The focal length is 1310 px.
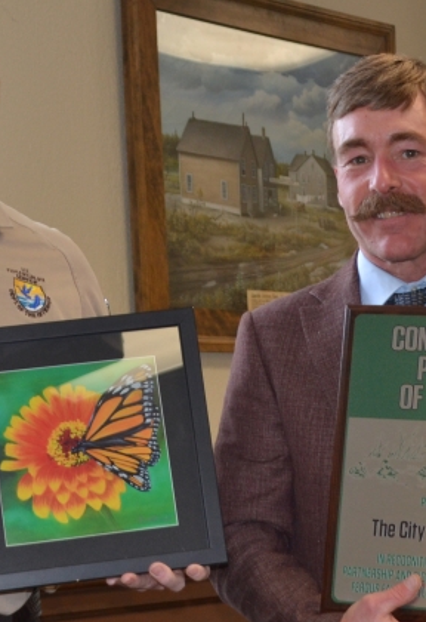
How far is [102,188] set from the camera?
11.1 ft

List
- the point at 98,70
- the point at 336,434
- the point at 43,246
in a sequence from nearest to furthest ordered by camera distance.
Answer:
the point at 336,434, the point at 43,246, the point at 98,70

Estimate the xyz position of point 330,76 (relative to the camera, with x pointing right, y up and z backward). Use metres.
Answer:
(0.36, 0.71, -3.97)

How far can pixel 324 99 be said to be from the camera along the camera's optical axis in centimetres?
390

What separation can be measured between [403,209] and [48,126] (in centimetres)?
159

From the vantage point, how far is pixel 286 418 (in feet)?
6.05

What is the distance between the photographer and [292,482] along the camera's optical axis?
1847 mm

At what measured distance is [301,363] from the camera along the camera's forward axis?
187cm

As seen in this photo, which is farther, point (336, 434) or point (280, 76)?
point (280, 76)

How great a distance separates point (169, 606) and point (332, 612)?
1466 millimetres

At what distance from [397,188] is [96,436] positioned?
54 centimetres

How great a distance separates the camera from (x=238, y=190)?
368 centimetres

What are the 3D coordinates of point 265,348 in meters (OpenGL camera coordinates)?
(0.08, -0.05, -1.89)

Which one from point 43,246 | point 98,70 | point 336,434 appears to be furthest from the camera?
point 98,70

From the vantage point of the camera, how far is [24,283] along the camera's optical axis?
1978mm

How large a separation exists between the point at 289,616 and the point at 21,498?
15.2 inches

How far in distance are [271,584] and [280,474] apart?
0.16 meters

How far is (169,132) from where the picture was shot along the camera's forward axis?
3492 millimetres

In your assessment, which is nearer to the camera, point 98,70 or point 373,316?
point 373,316

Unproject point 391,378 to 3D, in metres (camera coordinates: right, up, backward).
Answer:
(0.23, -0.09, -1.72)

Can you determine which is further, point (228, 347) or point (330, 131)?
point (228, 347)

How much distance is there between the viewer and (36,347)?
1784 millimetres

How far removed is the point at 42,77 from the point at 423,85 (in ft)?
5.05
